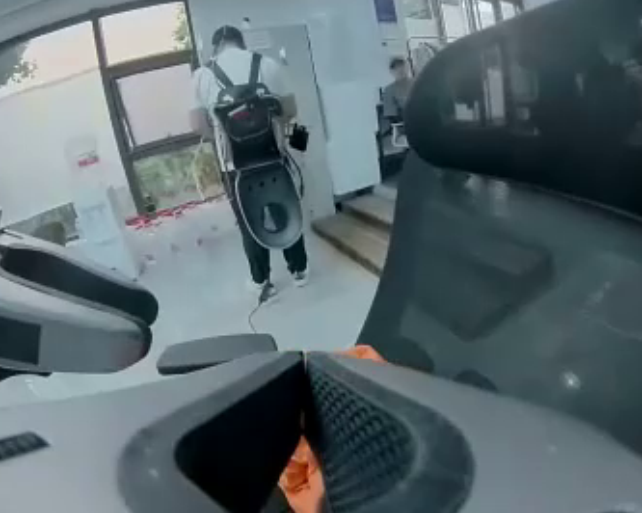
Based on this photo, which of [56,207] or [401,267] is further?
[56,207]

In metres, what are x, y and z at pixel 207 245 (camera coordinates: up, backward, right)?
(0.078, -2.476, -1.014)

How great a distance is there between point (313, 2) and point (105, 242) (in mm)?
3094

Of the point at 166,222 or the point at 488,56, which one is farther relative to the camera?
the point at 166,222

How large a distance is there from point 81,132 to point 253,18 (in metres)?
2.071

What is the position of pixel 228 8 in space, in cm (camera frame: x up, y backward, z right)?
(235.6, -208.0, -87.3)

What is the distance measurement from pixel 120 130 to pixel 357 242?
8.296 ft

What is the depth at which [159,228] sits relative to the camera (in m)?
2.214

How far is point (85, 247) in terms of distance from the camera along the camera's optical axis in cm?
204.4

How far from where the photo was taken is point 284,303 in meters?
1.839

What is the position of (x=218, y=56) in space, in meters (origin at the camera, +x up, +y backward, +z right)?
(1.037, -1.239, -0.533)

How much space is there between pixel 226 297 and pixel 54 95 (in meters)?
2.654

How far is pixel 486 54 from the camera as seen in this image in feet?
0.785

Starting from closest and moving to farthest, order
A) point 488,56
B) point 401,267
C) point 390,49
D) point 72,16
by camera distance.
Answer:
point 488,56 → point 401,267 → point 72,16 → point 390,49

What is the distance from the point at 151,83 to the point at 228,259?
194.0 centimetres

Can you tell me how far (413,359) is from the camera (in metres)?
0.421

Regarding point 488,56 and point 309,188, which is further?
point 309,188

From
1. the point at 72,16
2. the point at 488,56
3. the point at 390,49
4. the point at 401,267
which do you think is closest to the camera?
the point at 488,56

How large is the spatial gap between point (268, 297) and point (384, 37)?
3.041 meters

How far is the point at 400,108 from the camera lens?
7.994 ft

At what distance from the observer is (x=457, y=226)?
1.197ft

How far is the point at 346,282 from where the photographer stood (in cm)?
191.7

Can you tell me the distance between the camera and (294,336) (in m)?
1.584
